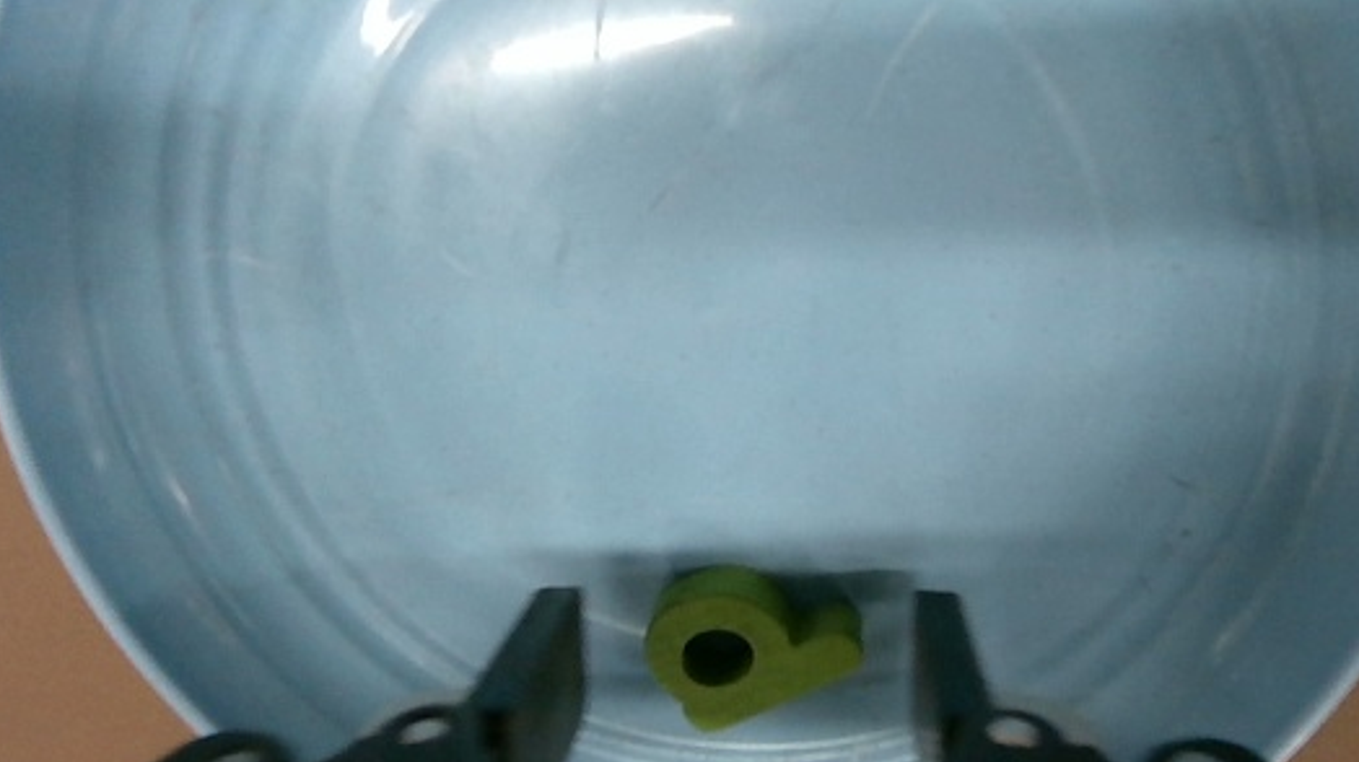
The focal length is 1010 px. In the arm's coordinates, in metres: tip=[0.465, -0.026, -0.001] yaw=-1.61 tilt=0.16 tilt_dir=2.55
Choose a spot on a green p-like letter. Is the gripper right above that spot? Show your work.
Green p-like letter: pixel (750, 646)
Spot straight below the gripper: (744, 678)
Error right in the image ≈ 0.002 m
Error up in the image ≈ 0.007 m
Image right, in the arm's axes = (cos(yaw), sin(yaw)) = (cos(-1.61), sin(-1.61)) = (-0.039, -0.999)
Image up, in the arm's axes = (-sin(yaw), cos(yaw)) = (0.999, -0.039)
Move = error right · image right + error up · image up = 0.002 · (-0.039, -0.999) + 0.007 · (0.999, -0.039) = (0.007, -0.002) m
Target = tip + move = (0.465, -0.026) + (0.007, -0.002) = (0.472, -0.028) m
Length of the move = √(0.007² + (-0.002)²) = 0.007 m
Lined up (within 0.02 m)? 0.007 < 0.02, so yes
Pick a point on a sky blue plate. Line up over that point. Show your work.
Sky blue plate: pixel (750, 53)
Spot straight below the gripper: (744, 678)
Error right in the image ≈ 0.005 m
Error up in the image ≈ 0.099 m
Image right, in the arm's axes = (cos(yaw), sin(yaw)) = (cos(-1.61), sin(-1.61)) = (-0.039, -0.999)
Image up, in the arm's axes = (-sin(yaw), cos(yaw)) = (0.999, -0.039)
Move = error right · image right + error up · image up = 0.005 · (-0.039, -0.999) + 0.099 · (0.999, -0.039) = (0.099, -0.009) m
Target = tip + move = (0.465, -0.026) + (0.099, -0.009) = (0.564, -0.035) m
Length of the move = √(0.099² + (-0.009)²) = 0.099 m
Lined up to begin with (within 0.02 m)? 0.099 ≥ 0.02, so no
